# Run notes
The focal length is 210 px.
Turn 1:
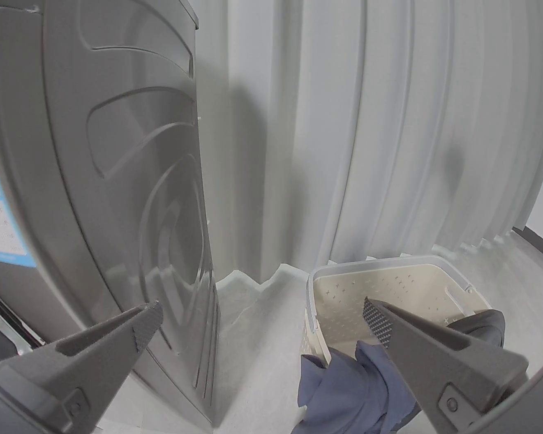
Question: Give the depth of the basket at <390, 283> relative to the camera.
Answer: roughly 493 mm

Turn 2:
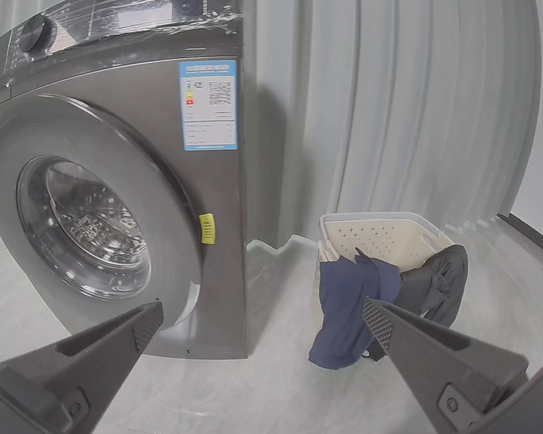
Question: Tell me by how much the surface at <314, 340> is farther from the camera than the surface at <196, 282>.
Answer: roughly 342 mm

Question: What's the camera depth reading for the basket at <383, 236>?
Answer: roughly 697 mm

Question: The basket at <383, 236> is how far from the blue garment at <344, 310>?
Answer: roughly 367 mm

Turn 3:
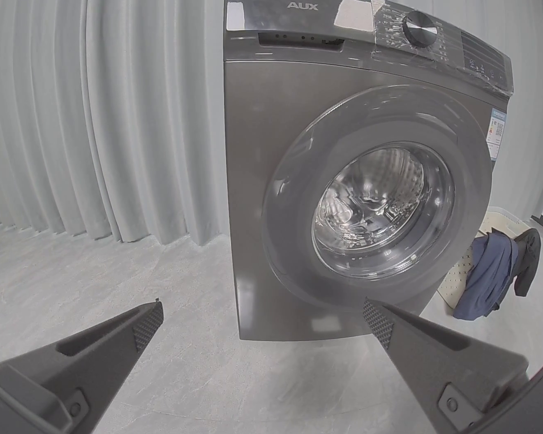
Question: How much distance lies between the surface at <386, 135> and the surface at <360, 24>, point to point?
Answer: roughly 168 mm

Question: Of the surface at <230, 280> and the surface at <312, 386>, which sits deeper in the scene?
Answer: the surface at <230, 280>

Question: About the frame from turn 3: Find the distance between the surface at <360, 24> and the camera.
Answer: roughly 217 mm

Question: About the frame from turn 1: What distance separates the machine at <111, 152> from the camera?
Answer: roughly 117 mm

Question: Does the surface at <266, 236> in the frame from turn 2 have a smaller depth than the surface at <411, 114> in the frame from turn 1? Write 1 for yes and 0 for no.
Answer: 0

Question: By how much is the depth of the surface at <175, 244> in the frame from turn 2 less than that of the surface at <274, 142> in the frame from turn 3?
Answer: 44 mm

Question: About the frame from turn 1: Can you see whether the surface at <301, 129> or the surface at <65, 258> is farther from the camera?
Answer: the surface at <301, 129>

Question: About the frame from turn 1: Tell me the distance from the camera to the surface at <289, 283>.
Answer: roughly 850 mm

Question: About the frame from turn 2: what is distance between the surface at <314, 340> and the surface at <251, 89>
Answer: roughly 888 mm

